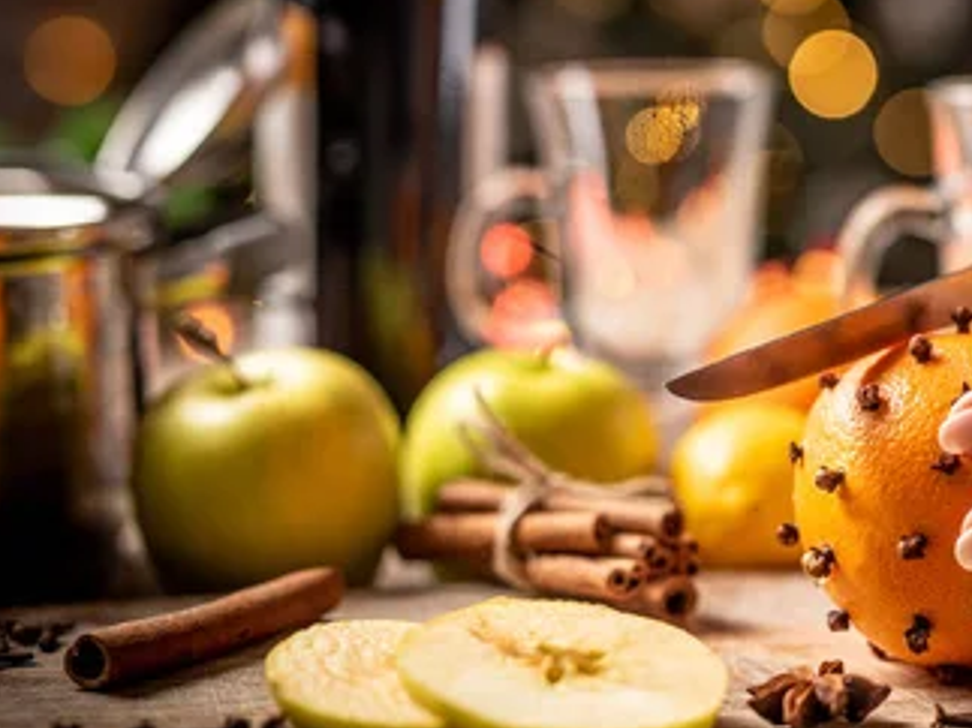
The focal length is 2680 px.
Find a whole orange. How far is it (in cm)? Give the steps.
Position in the image: (916, 500)
Opposite edges: (913, 663), (922, 338)
Span in pixels = sqrt((922 - 913)^2 + (663 - 338)^2) = 325 px
Physical span: about 7.6 cm
Distance = focal length * physical span / span in pixels = 2680 * 7.6 / 325 = 62.7 cm
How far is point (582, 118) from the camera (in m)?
0.877
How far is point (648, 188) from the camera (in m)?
0.877
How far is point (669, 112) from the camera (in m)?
0.870
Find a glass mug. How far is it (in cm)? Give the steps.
Position in the image: (633, 206)
Opposite edges: (507, 341), (717, 61)
Span in pixels = sqrt((717 - 507)^2 + (341 - 61)^2) = 350 px
Physical span: about 11.6 cm
Distance = focal length * physical span / span in pixels = 2680 * 11.6 / 350 = 88.8 cm
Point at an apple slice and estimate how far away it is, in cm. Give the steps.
Position in the image: (567, 684)
Opposite edges: (398, 660), (720, 708)
Span in pixels = sqrt((720 - 398)^2 + (708 - 660)^2) = 326 px
Physical span: about 7.1 cm
Distance = focal length * physical span / span in pixels = 2680 * 7.1 / 326 = 58.4 cm
